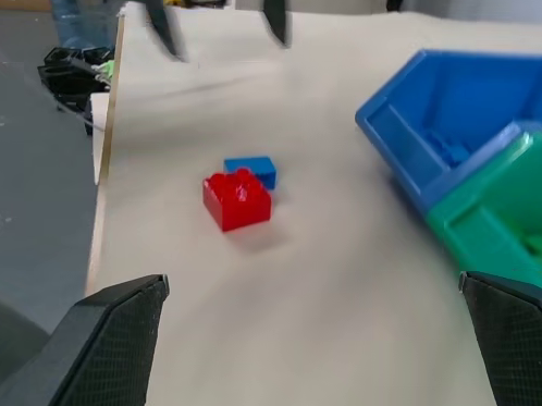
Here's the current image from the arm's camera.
Ignore everything else; how wide is the red block at (235, 198)? Measure in metres.
0.040

